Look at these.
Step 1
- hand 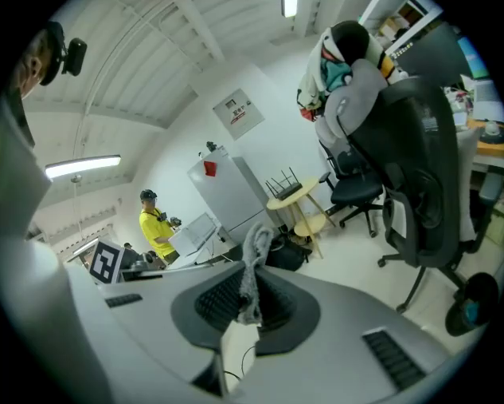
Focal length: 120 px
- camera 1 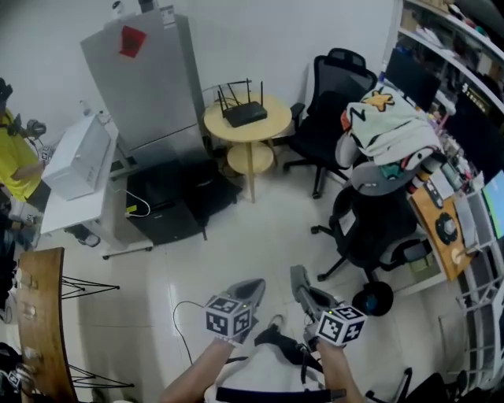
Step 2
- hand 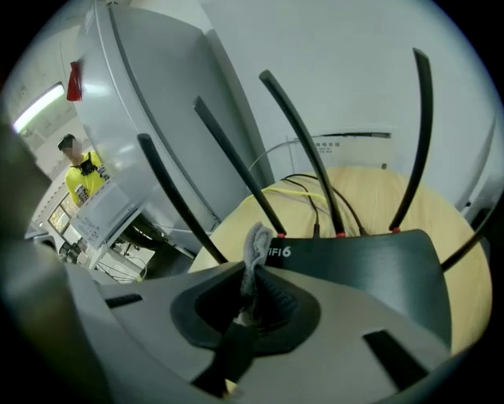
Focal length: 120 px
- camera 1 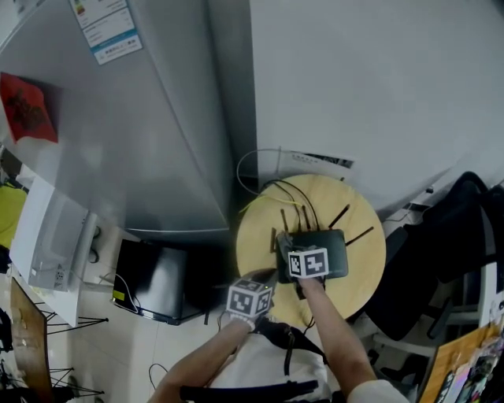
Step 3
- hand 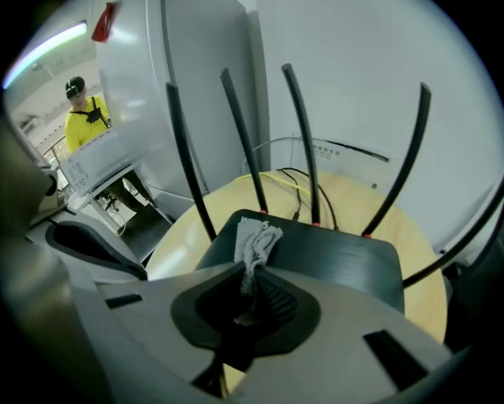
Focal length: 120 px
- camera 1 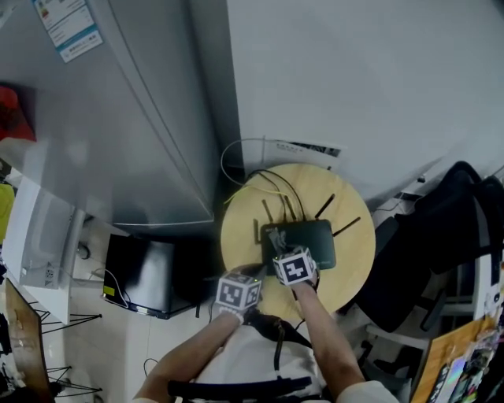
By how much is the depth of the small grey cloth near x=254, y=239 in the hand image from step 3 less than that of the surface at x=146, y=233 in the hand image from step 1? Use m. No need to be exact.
1.0 m.
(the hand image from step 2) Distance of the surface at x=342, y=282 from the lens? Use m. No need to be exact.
0.1 m.
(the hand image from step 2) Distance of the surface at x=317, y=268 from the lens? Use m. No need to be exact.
0.1 m.
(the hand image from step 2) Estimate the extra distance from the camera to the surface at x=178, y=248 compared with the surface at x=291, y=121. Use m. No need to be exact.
0.6 m.
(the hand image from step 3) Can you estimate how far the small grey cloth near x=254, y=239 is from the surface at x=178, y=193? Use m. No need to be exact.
0.4 m.
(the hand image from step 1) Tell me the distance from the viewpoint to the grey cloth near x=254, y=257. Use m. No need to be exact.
0.1 m.
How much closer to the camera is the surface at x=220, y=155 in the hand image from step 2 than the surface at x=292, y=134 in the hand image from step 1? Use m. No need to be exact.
1.0 m.
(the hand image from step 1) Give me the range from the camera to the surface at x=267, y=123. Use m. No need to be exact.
1.4 m.
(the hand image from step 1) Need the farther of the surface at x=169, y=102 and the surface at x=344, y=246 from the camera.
The surface at x=169, y=102.
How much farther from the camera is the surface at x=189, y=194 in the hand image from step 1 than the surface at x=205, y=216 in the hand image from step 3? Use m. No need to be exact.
1.8 m.
